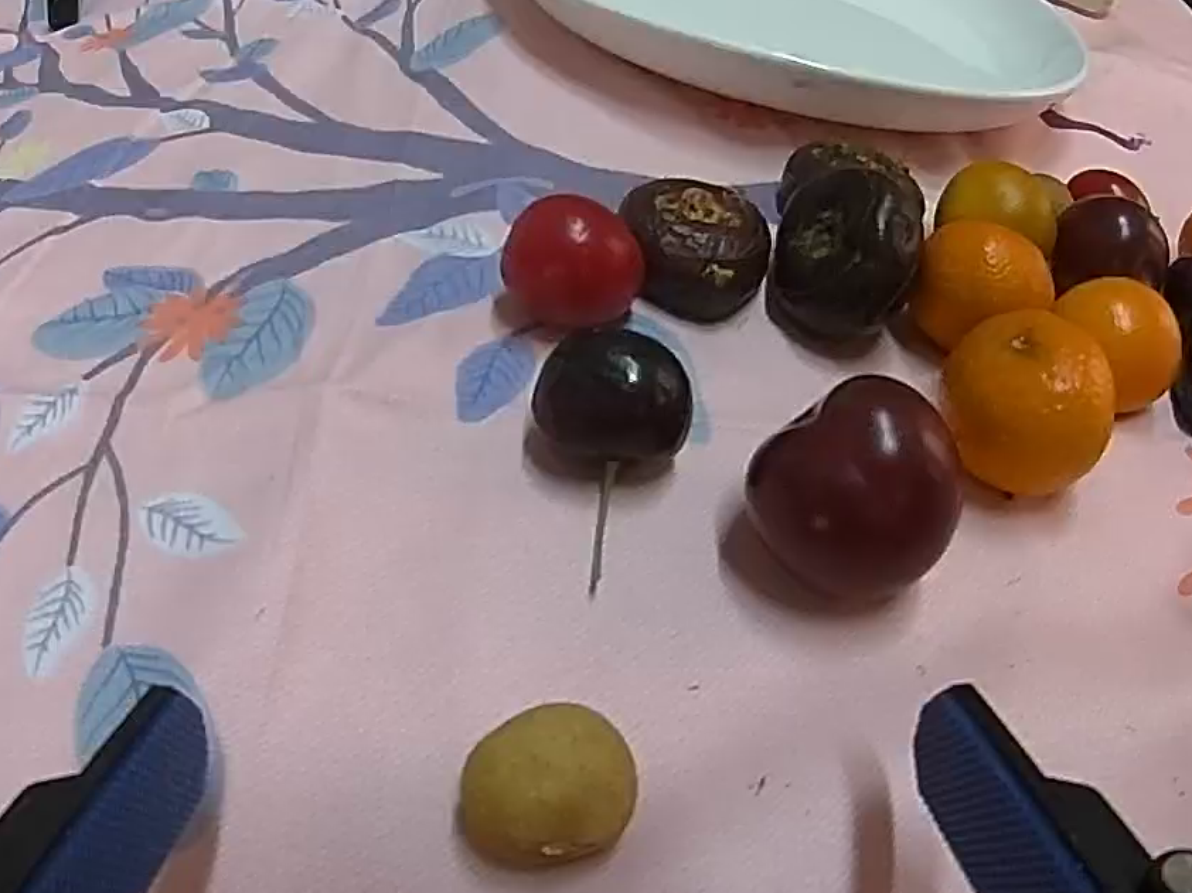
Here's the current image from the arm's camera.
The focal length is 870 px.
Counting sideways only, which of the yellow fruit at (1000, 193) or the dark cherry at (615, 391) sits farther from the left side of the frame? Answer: The yellow fruit
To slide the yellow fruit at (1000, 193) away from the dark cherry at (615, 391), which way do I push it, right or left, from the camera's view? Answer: Right
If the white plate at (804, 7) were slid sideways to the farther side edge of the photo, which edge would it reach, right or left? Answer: Left
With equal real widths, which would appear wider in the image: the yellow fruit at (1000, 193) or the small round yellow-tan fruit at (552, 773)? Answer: The small round yellow-tan fruit
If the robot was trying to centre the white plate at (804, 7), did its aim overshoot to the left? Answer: Yes
